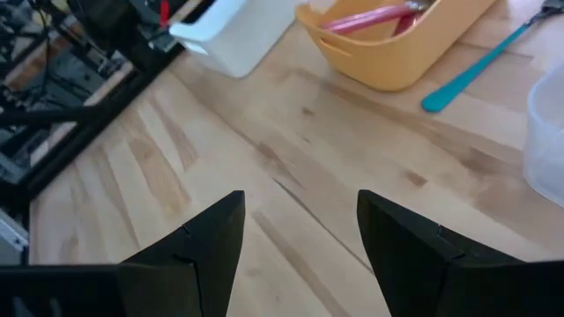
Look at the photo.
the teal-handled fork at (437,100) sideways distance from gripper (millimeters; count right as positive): +133
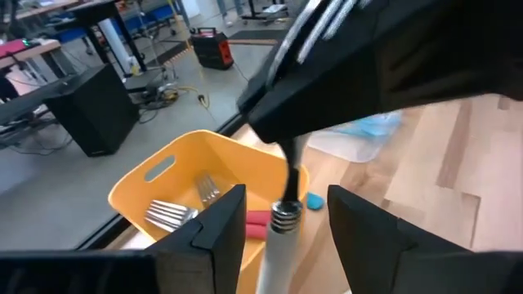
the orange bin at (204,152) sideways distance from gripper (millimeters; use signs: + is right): -93
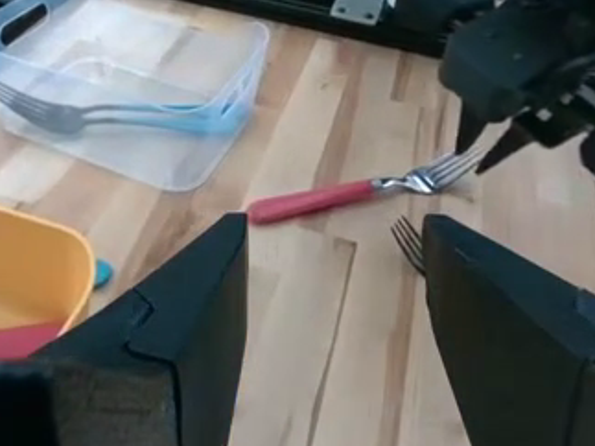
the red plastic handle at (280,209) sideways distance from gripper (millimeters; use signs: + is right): -13
